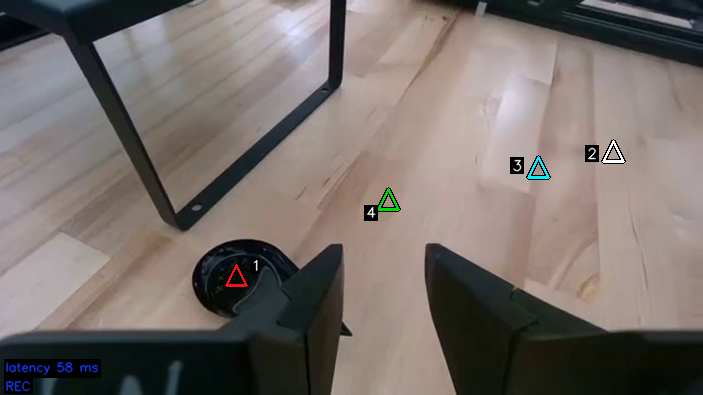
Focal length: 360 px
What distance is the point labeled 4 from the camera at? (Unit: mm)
Approximately 263 mm.

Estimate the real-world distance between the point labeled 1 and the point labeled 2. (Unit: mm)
Approximately 343 mm.

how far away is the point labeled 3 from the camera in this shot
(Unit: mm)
Approximately 302 mm.

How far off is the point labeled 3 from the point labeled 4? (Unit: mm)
Approximately 141 mm.

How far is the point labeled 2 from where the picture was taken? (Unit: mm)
Approximately 327 mm.

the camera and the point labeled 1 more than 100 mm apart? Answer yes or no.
Yes.

